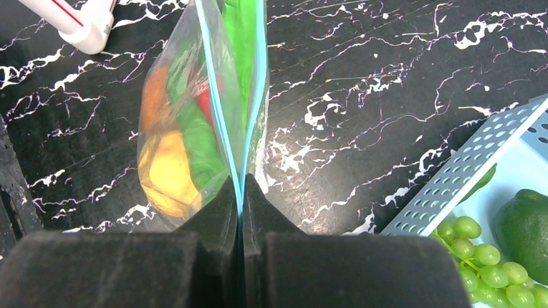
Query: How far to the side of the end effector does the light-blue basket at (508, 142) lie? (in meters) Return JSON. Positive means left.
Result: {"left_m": -0.217}
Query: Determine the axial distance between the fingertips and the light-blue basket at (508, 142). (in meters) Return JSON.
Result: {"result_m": 0.074}
